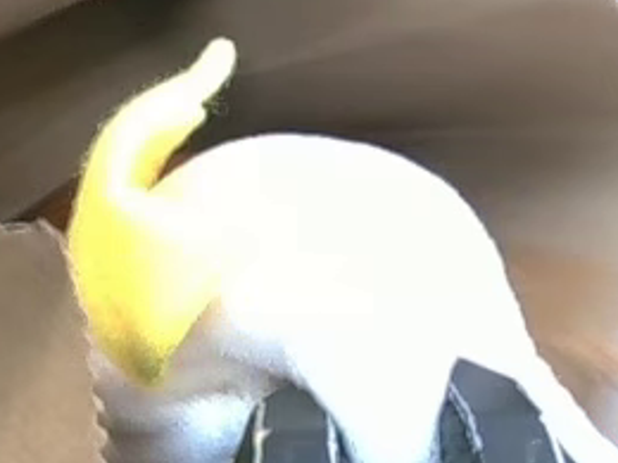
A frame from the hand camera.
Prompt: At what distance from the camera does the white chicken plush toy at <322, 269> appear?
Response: 0.094 m

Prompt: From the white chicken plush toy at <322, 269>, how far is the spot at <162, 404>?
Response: 0.022 m

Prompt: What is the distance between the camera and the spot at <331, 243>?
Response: 0.098 m

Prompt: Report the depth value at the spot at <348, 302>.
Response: 0.090 m

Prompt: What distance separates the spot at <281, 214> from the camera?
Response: 0.101 m

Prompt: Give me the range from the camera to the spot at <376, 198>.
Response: 0.106 m

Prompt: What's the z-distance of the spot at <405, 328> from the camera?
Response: 0.089 m

